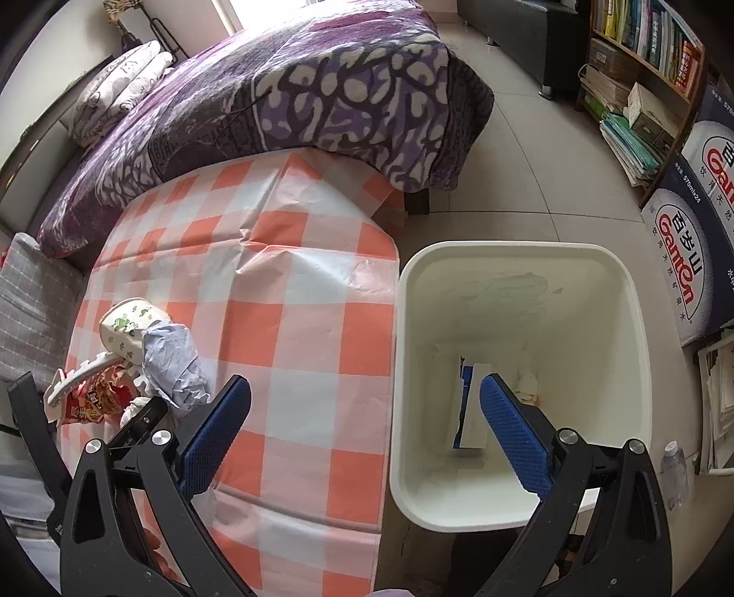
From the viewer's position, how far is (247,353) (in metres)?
0.22

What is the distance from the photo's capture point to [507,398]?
86 mm

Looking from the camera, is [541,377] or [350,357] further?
[541,377]

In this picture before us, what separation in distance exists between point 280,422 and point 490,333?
12.19 inches

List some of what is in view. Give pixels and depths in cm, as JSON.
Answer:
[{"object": "white bin", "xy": [519, 262], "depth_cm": 22.1}, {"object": "carton", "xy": [468, 413], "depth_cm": 36.5}, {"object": "purple bed", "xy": [298, 92], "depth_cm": 30.1}]

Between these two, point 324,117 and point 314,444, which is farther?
point 324,117

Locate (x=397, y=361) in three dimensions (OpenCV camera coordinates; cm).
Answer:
(2.1, 4.3, 19.5)

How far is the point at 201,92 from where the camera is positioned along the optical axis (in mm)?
345

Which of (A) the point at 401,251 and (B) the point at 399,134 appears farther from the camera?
(A) the point at 401,251

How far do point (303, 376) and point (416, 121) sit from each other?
0.31 metres

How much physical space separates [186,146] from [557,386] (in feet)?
2.27

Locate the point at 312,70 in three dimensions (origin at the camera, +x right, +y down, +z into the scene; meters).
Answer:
(-0.074, -0.309, 0.283)

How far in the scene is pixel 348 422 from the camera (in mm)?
186

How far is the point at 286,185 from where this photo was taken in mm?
302

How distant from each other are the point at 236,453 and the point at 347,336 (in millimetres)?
138

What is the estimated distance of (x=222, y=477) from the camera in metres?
0.18

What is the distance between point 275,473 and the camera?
0.18 meters

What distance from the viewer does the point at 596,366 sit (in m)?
0.22
